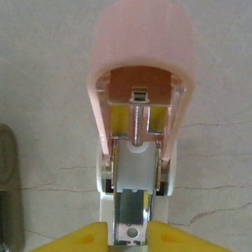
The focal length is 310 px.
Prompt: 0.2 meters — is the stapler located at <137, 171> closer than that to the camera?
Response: Yep.

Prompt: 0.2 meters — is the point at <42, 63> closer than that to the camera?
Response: Yep.

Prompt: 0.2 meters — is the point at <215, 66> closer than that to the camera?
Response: Yep.

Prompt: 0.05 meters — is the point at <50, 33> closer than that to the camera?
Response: Nope.

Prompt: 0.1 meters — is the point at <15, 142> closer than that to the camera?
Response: Nope.

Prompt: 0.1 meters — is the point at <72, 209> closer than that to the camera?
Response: Nope.

